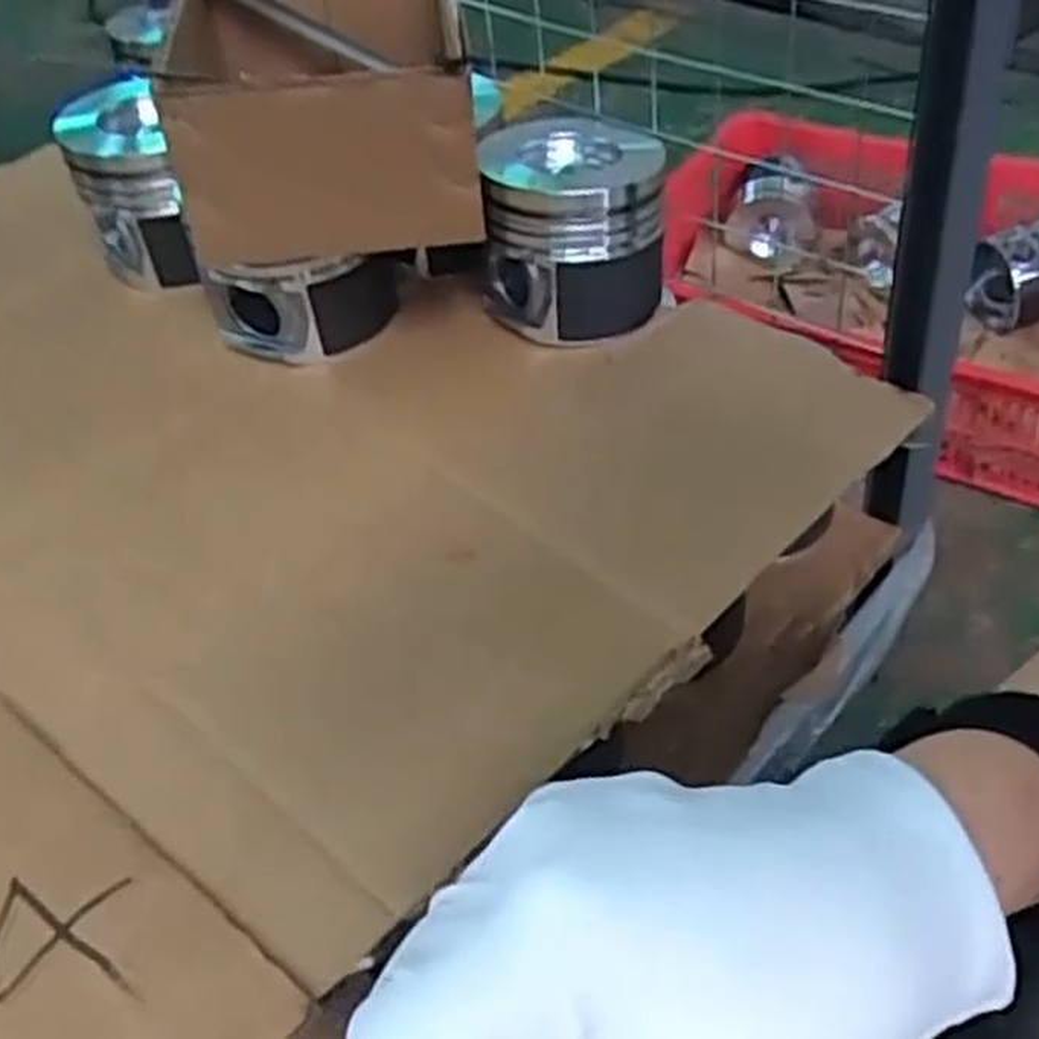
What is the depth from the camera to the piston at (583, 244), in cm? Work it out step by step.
Edge pixels: (571, 117), (571, 345)
Real size parallel to the image plane ≈ 14.0 cm
Size in pixels = 345 − 117 = 228 px
Focal length ≈ 1130 px
Distance from the camera = focal length × real size ÷ size in pixels = 1130 × 14.0 ÷ 228 = 69.4 cm
